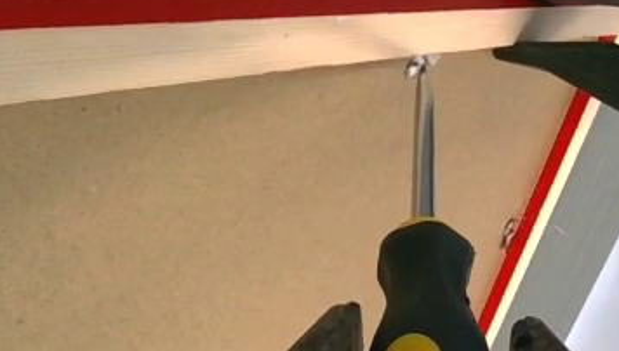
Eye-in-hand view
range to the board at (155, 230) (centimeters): 23
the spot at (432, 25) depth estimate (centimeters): 24
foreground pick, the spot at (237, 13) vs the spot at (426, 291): spot at (426, 291)
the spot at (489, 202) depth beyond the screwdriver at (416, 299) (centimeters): 24
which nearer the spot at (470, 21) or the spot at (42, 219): spot at (42, 219)
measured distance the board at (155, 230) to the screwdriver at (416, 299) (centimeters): 12
